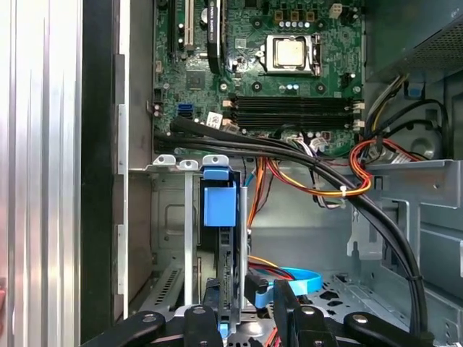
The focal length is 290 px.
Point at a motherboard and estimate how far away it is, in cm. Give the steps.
Pixel: (255, 68)
Edges: (154, 78), (362, 78)
Apparent size = 362 - 154 = 208 px
Real size ≈ 24.4 cm
Depth = focal length × real size / apparent size = 290 × 24.4 / 208 = 34.0 cm
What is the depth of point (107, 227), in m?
0.174
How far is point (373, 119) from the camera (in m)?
0.327
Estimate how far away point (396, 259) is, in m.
0.303
